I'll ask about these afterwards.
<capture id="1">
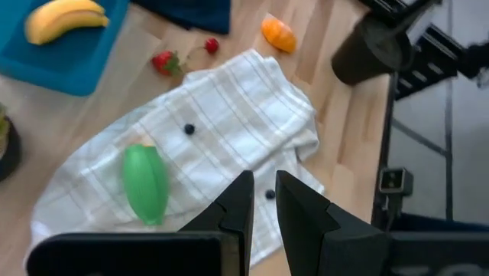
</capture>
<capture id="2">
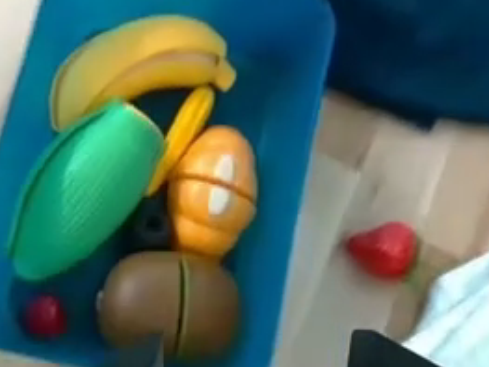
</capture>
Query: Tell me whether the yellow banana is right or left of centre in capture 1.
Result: Left
